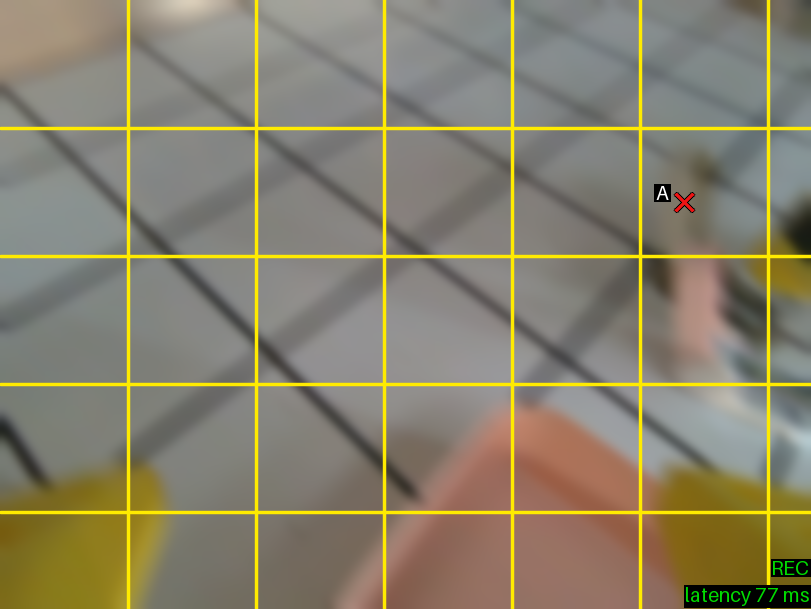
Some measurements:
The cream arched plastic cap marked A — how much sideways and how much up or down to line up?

13.3cm right and 1.1cm up.

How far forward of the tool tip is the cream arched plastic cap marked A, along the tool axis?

Around 16.8cm.

